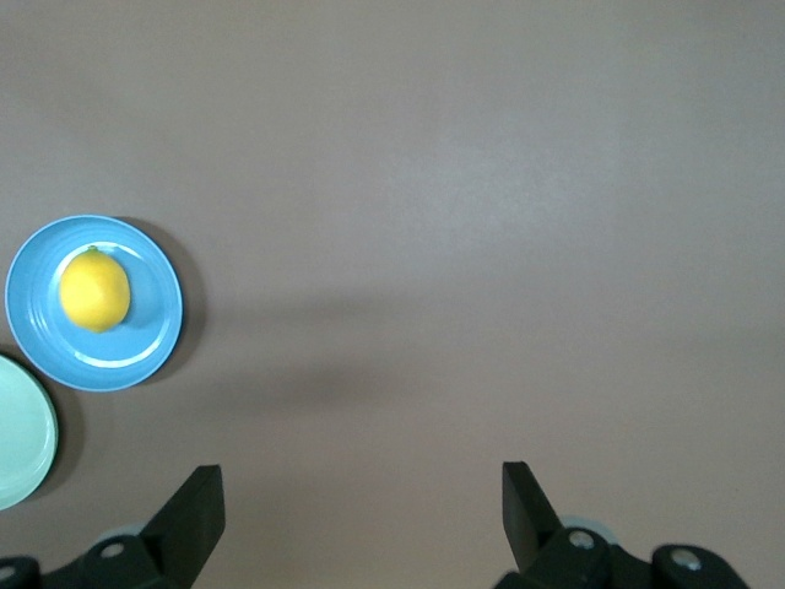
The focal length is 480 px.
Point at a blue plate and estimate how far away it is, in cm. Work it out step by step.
Position in the image: (115, 358)
Opposite edges: (30, 238), (159, 367)
Apparent span = √((159 - 30)² + (367 - 238)²) = 182 px
Actual span ≈ 19.5 cm
Distance = focal length × actual span / apparent span = 480 × 19.5 / 182 = 51.4 cm
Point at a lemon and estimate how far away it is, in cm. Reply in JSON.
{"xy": [93, 282], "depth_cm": 48.2}
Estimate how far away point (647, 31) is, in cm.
49.7
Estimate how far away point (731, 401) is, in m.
0.542
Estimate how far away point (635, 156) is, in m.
0.512
